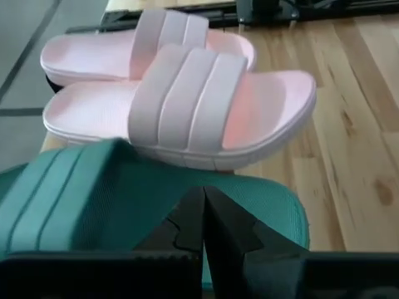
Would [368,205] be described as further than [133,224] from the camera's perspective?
Yes

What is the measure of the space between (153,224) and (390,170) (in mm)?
356

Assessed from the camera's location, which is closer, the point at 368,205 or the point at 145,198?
the point at 145,198

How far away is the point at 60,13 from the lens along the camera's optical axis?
2.48 metres

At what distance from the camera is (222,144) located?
198 mm

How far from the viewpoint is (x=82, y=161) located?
0.18 meters

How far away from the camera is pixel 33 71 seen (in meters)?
2.01

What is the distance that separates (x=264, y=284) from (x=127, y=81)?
283 millimetres

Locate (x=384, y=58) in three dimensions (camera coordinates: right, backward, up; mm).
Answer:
(334, -507, 165)

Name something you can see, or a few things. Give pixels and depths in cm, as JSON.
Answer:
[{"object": "green slide", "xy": [80, 191], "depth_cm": 16.1}]

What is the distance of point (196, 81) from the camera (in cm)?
21.8

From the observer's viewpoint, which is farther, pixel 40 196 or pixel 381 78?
pixel 381 78

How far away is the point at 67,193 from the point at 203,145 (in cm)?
9.8

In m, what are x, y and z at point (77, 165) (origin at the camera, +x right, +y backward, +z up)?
(-0.082, -0.175, -0.011)

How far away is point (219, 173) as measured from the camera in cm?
20.2

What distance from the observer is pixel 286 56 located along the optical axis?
53.7cm

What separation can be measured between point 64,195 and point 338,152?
37.6 centimetres

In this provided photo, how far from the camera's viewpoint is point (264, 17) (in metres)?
0.59
